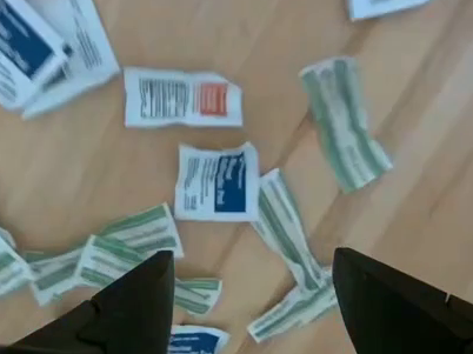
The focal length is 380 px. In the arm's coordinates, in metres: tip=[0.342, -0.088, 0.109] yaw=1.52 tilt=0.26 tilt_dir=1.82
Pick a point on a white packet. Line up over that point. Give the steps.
White packet: at (218, 181)
Where the gripper would land: (185, 178)
Offset right in the picture ≈ 0.018 m
Offset up in the picture ≈ -0.003 m
Picture right, in the arm's axes = (cos(yaw), sin(yaw)) = (cos(1.52), sin(1.52)) = (0.051, 0.999)
Picture up, in the arm's axes = (-sin(yaw), cos(yaw)) = (-0.999, 0.051)
Move = offset right * picture right + offset up * picture up = 0.018 * (0.051, 0.999) + (-0.003) * (-0.999, 0.051) = (0.004, 0.018) m
Goal = tip + move = (0.342, -0.088) + (0.004, 0.018) = (0.346, -0.070) m
Distance to move = sqrt(0.004^2 + 0.018^2) = 0.018 m
Lined up before moving (within 0.02 m)? 0.018 < 0.02, so yes
